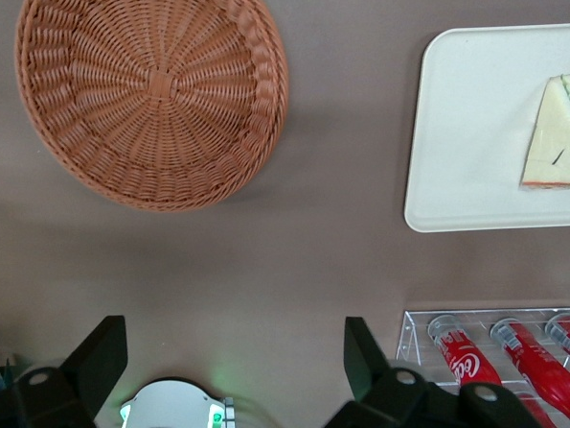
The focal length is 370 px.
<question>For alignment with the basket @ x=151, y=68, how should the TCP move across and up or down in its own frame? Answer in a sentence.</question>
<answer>In gripper coordinates, pointing the fingers straight at the basket @ x=151, y=68 calls for a shift of 12.0 centimeters left and 16.2 centimeters up.</answer>
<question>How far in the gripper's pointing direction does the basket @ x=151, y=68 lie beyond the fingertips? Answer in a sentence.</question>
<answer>Along the gripper's pointing direction, the basket @ x=151, y=68 lies ahead of the fingertips by 30.2 centimeters.</answer>
